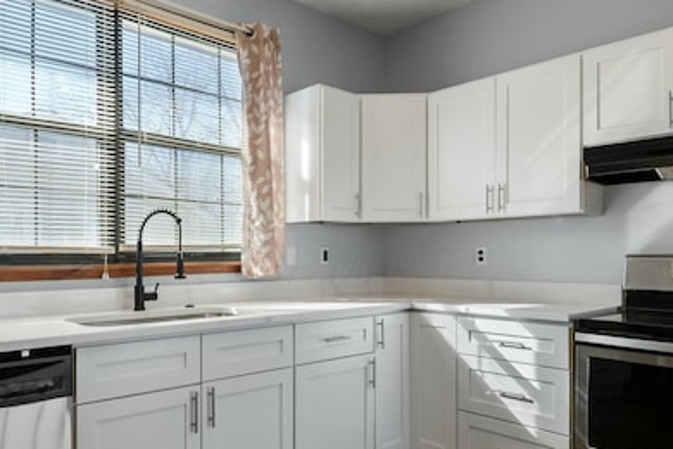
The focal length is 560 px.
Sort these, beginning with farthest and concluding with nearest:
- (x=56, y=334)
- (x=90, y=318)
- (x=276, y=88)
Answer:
1. (x=276, y=88)
2. (x=90, y=318)
3. (x=56, y=334)

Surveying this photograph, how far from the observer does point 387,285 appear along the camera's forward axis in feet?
13.1

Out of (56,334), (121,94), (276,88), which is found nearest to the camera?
(56,334)

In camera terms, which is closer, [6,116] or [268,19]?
[6,116]

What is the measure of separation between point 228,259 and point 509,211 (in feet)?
5.12

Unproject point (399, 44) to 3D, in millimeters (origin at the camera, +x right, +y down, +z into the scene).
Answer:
(438, -1273, 4131)

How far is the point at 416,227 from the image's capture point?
3878mm

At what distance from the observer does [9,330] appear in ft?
6.07

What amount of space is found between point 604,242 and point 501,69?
1.22m

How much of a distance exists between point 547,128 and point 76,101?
229 centimetres

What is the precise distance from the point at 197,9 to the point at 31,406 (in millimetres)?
2246

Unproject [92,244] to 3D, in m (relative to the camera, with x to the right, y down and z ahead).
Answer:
(-1.15, 0.10, 2.58)

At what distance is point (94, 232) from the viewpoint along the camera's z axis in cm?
259

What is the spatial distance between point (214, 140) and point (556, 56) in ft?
6.47

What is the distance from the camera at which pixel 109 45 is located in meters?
2.73

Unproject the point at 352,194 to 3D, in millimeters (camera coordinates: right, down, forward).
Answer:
(92, -175, 3399)

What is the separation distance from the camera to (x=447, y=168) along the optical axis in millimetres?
3349

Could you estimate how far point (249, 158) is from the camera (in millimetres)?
3170

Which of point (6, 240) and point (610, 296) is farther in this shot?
point (610, 296)

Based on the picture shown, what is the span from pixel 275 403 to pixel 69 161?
1446mm

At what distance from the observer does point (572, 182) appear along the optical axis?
2.83m

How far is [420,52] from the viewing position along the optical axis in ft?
13.1

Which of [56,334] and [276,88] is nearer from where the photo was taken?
[56,334]
